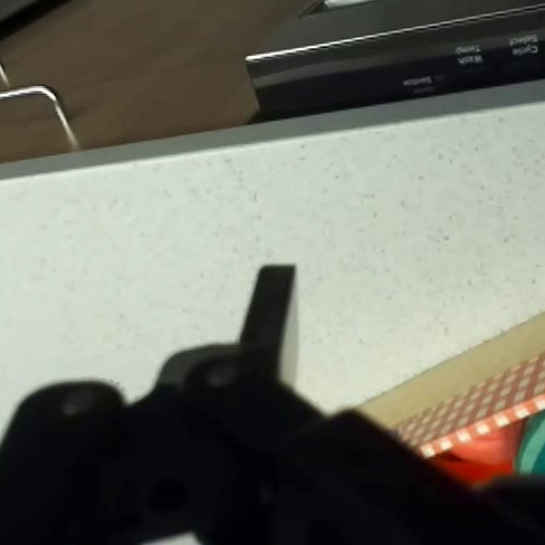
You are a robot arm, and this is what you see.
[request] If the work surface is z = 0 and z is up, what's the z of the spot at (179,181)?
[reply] 0 millimeters
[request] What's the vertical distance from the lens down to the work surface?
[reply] 368 millimeters
